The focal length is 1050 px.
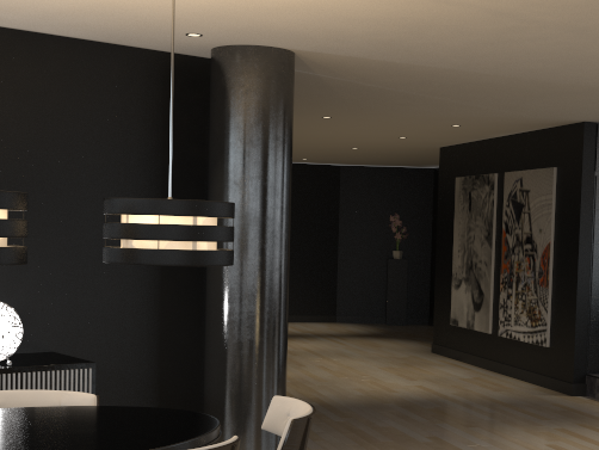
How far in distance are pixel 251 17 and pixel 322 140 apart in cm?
763

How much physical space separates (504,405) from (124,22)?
5.36m

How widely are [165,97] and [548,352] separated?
5565 mm

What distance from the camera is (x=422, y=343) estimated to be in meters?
15.2

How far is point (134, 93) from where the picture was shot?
701 centimetres

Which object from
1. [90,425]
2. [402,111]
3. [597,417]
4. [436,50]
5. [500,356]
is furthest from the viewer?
[500,356]

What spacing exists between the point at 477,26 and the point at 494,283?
21.8ft

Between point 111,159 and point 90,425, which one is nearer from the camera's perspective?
point 90,425

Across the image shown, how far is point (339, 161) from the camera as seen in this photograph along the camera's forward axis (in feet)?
57.4

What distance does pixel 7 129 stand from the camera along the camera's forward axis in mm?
6501

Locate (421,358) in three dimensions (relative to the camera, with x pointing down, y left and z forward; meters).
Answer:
(1.70, -1.56, 13.25)

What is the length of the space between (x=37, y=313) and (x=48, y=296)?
12cm

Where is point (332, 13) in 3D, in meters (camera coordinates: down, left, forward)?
(-1.13, -0.18, 5.74)

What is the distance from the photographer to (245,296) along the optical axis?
6784 millimetres

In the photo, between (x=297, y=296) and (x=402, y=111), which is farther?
(x=297, y=296)

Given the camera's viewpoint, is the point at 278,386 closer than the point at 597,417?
Yes

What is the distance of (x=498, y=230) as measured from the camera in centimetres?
1217

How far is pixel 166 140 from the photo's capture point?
7.15m

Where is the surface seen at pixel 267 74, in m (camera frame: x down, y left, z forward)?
(-0.95, 0.20, 6.81)

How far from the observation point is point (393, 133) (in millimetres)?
12273

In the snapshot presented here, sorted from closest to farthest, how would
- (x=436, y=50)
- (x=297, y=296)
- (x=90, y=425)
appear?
(x=90, y=425)
(x=436, y=50)
(x=297, y=296)

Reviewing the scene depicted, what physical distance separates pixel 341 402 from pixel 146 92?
12.6 feet

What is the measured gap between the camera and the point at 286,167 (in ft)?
22.8
